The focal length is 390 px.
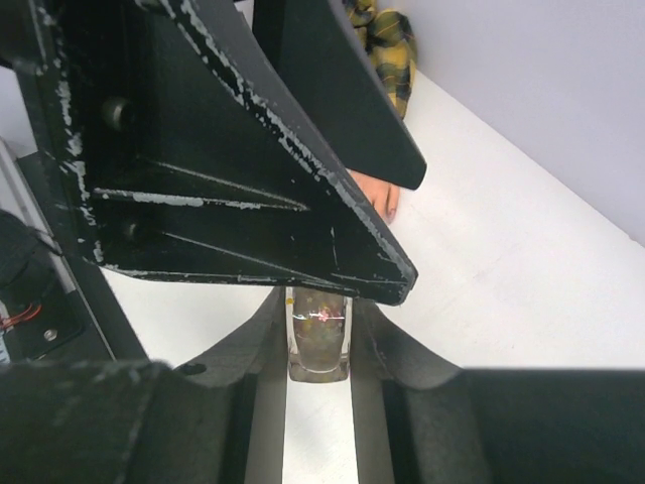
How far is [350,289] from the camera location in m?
0.107

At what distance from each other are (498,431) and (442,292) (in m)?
0.562

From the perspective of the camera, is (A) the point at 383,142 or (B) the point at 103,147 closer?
(B) the point at 103,147

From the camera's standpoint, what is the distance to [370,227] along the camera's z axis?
95 mm

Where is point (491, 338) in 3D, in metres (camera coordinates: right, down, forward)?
(0.230, 0.125, 0.537)

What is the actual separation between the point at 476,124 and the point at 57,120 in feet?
2.565

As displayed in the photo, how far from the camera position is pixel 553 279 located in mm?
588

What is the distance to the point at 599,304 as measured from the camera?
0.573 m

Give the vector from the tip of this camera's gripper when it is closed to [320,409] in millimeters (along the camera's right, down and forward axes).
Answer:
(-2, 181, 329)

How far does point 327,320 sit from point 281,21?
4.04 inches

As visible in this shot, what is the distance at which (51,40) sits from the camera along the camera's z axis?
67mm

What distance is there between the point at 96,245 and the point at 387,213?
549 millimetres

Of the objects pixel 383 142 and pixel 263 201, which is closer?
pixel 263 201

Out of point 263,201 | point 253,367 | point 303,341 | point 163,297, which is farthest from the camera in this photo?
point 163,297

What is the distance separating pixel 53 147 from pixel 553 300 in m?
0.636

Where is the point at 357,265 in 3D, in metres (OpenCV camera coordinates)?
(0.009, 0.005, 0.103)

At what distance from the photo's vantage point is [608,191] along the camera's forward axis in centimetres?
63.0

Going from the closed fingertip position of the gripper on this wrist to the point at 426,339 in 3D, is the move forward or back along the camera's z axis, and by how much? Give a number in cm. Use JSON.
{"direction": "forward", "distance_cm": 38.2}

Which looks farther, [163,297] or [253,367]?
[163,297]

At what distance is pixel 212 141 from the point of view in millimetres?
89

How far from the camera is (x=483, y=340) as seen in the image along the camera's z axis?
0.535 m

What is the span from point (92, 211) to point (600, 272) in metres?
0.701

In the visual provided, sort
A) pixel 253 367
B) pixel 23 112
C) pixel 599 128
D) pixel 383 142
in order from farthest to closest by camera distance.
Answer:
pixel 23 112 > pixel 599 128 > pixel 383 142 > pixel 253 367

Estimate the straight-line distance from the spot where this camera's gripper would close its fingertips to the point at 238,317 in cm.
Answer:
40.6

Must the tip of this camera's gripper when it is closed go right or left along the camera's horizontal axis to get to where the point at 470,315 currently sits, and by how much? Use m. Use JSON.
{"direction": "right", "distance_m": 0.208}

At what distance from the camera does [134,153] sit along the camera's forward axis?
0.092 m

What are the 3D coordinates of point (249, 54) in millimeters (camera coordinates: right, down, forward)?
(-15, -38, 77)
